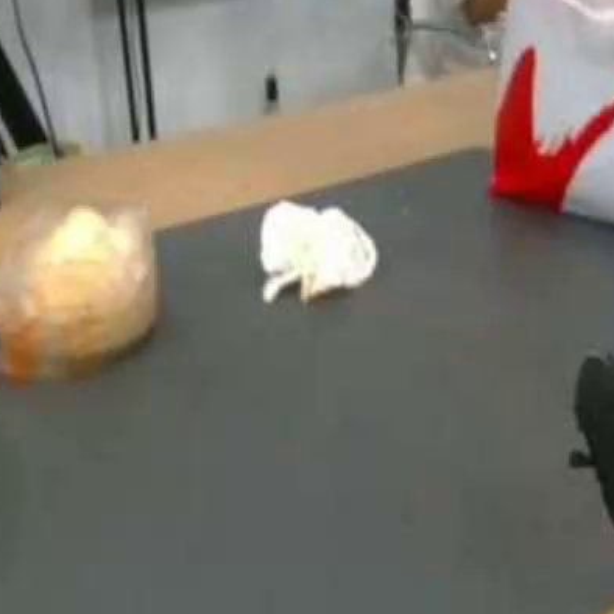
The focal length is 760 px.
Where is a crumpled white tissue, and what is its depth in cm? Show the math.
Pixel: (318, 250)
Opposite edges: (259, 252), (375, 247)
Size in pixels = √((375 − 259)² + (252 − 247)²) = 116 px
Physical size ≈ 7.0 cm
Depth = focal length × physical size / size in pixels = 760 × 7.0 / 116 = 45.9 cm
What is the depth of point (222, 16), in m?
3.441
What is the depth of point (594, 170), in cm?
46.7
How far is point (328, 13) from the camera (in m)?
3.655
